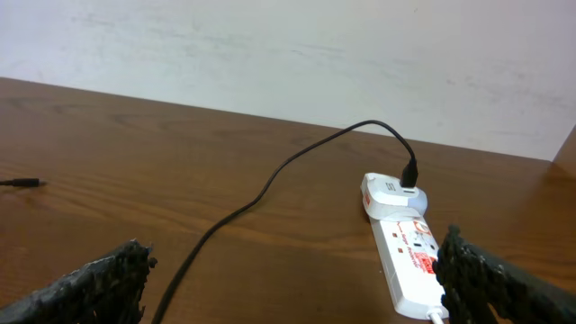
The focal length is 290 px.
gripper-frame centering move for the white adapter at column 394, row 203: 123 mm to the right / 111 mm down
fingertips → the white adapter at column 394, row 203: 268 mm
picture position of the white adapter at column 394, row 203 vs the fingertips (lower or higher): higher
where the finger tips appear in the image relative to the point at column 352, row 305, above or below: above
